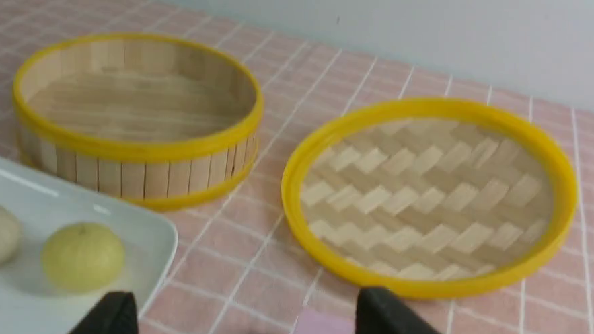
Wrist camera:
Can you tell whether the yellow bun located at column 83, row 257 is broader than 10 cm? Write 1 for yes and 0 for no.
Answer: 0
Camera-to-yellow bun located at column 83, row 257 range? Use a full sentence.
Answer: The photo places the yellow bun located at column 83, row 257 at a depth of 40.0 cm.
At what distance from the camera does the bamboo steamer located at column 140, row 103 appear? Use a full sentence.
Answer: The range from the camera to the bamboo steamer located at column 140, row 103 is 60.0 cm.
